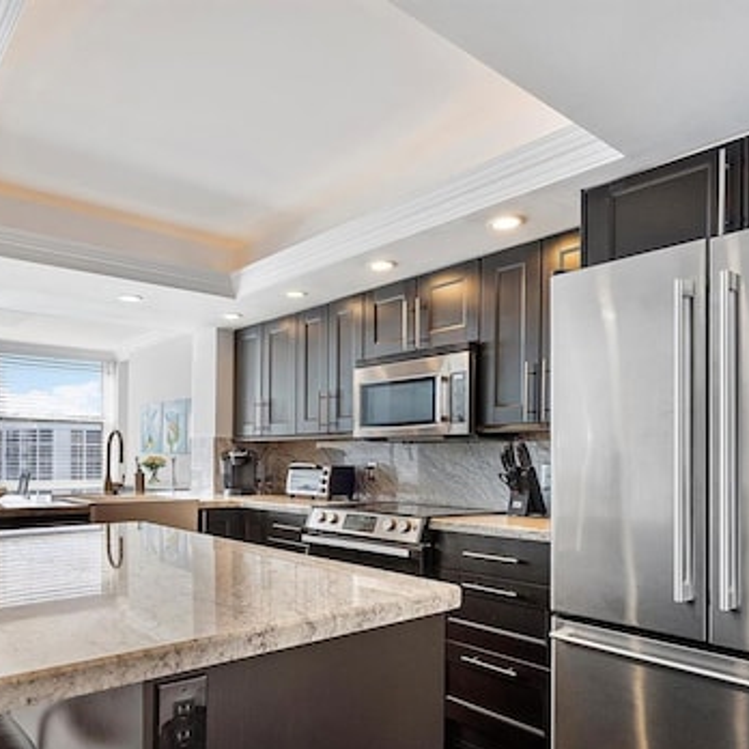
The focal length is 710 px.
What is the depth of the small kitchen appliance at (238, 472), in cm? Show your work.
Endpoints: (240, 448), (240, 495)
True size ≈ 32.7 cm
Apparent size = 495 − 448 = 47 px
Distance = focal length × true size / apparent size = 710 × 32.7 / 47 = 494.0 cm
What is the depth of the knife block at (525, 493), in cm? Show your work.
Endpoints: (529, 465), (529, 516)
True size ≈ 23.9 cm
Apparent size = 516 − 465 = 51 px
Distance = focal length × true size / apparent size = 710 × 23.9 / 51 = 332.7 cm
